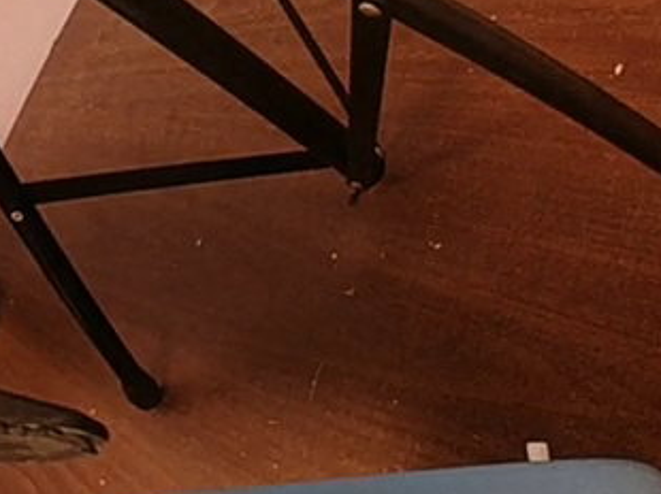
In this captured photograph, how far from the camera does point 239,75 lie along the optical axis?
27.4 centimetres

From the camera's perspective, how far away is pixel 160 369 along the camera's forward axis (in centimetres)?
40.0

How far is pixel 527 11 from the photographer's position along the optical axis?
1.100 ft

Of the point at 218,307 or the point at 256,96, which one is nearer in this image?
the point at 256,96

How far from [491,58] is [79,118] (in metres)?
0.47

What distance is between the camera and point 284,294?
0.36 m

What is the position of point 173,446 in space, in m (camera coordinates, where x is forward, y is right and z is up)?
(0.373, -0.084, -0.107)

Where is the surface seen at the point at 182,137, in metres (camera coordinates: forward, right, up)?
(0.473, -0.099, 0.073)

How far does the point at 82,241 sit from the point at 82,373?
106 mm

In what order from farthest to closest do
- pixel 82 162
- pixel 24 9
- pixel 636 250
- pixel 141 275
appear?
1. pixel 24 9
2. pixel 82 162
3. pixel 141 275
4. pixel 636 250

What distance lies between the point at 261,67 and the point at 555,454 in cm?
18.7

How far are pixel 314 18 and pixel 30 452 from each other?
1.154ft

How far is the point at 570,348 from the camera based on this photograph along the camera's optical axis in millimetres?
265

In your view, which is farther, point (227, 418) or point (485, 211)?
point (227, 418)

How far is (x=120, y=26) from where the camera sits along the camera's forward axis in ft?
1.99

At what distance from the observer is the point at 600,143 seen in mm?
287

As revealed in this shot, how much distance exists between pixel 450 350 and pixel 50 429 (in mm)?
195

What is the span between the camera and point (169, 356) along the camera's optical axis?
1.312 feet

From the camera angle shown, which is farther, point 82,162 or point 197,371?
point 82,162

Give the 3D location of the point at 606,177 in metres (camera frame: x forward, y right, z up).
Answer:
(0.280, 0.113, 0.028)

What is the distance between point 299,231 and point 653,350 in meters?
0.19

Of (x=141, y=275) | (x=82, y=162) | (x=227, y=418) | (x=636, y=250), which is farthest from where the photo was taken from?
(x=82, y=162)

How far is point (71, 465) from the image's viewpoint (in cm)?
42.1
